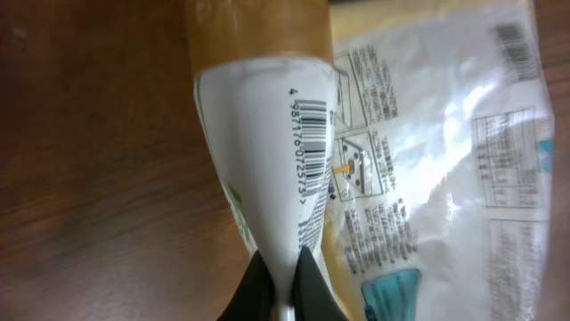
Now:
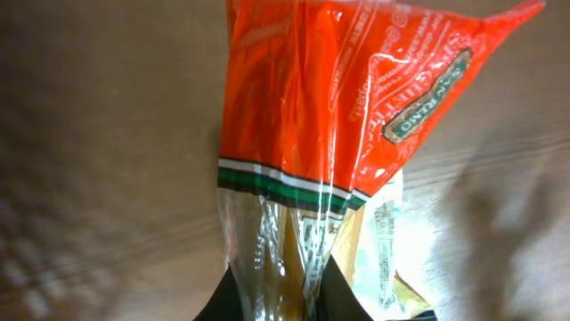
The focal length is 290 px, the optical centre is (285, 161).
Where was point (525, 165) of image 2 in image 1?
out of view
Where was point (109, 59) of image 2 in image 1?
out of view
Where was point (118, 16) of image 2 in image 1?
out of view
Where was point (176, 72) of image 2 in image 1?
out of view
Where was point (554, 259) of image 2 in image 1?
out of view
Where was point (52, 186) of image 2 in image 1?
out of view
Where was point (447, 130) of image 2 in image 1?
out of view
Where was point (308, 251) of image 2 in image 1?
moved
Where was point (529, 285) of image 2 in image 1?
out of view
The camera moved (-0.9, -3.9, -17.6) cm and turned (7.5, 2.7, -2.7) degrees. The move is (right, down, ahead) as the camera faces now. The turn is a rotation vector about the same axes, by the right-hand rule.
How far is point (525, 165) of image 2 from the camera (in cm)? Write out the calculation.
Same point in image 1: out of view, so can't triangulate
Depth by eye ≈ 39.9 cm
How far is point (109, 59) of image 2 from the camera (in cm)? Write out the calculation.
Same point in image 1: out of view, so can't triangulate
Depth by eye ≈ 26.7 cm
